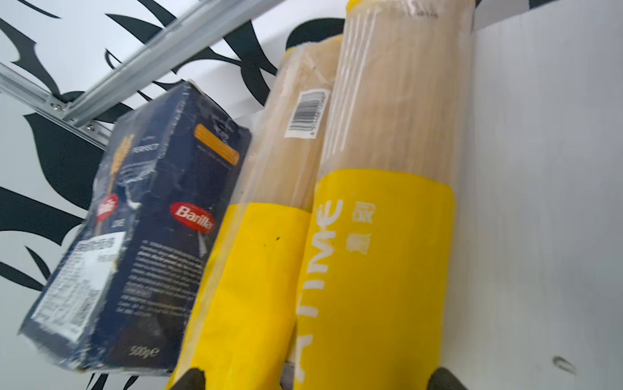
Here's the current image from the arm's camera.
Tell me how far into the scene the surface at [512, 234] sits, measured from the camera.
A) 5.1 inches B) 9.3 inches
A
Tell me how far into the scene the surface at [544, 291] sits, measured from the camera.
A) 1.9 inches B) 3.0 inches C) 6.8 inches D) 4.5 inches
D
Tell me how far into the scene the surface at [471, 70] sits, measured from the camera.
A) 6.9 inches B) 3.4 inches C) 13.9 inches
A
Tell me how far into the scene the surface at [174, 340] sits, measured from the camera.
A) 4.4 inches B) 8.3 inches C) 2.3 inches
B
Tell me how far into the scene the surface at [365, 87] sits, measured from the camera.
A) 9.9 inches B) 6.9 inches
B
